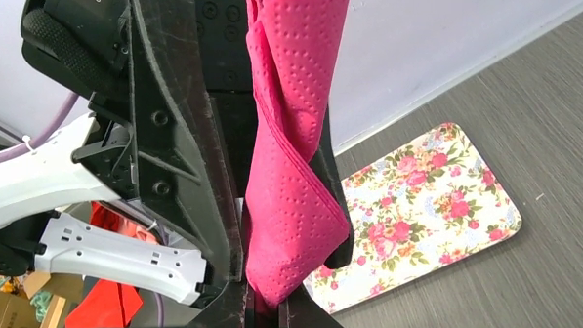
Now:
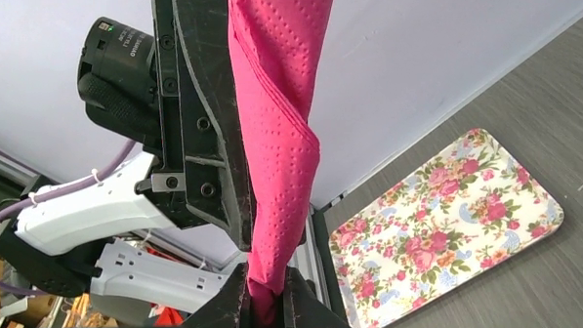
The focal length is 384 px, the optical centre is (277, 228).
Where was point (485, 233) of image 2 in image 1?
[447, 229]
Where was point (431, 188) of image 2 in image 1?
[398, 176]
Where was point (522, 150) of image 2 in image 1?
[490, 152]
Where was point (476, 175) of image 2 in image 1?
[443, 169]
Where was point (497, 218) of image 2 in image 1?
[459, 215]
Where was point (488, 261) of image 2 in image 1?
[447, 257]
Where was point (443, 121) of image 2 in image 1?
[417, 108]
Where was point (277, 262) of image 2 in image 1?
moved
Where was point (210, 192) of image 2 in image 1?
moved
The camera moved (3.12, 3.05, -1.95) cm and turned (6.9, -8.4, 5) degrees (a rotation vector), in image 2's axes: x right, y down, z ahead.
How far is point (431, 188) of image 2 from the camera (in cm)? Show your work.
Same point in image 1: (398, 176)
Lens distortion: small
Corrected for the turn = (398, 176) rotated by (-6.9, 8.4, -5) degrees = (458, 208)
Disparity in x = 458 − 431 = 27 px
Pixels from centre = 458 − 277 = 181 px
Depth = (focal length × move right − pixels from centre × move ahead) / disparity = (384 × 3.12 − 181 × (-1.95)) / 27 = (1198.08 − (-352.95)) / 27 = 1551.03 / 27 = 57.4 cm
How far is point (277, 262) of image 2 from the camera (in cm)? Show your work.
Same point in image 1: it moved, so can't triangulate
Estimated depth ≈ 10.4 cm
